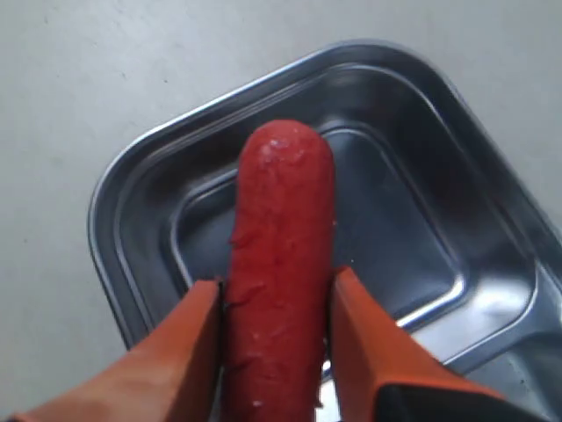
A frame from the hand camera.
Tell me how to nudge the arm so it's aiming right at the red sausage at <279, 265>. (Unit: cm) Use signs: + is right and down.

0.0, -2.0

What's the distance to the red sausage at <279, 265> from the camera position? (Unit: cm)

10.2

